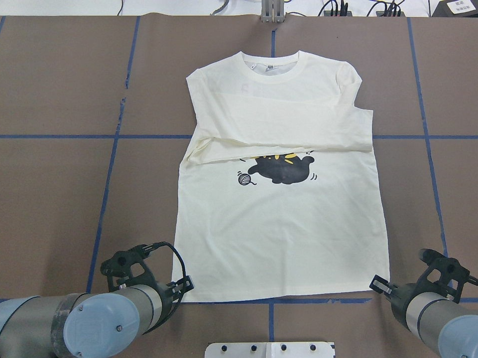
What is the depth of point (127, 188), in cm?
85.0
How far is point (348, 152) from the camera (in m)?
0.88
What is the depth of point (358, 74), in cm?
96.7
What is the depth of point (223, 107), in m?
0.92
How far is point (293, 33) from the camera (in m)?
1.02
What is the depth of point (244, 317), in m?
0.75
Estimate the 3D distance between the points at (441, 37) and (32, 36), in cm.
119.5
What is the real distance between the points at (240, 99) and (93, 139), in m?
0.39
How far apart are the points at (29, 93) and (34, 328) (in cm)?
74.9
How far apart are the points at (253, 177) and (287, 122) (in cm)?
17.3
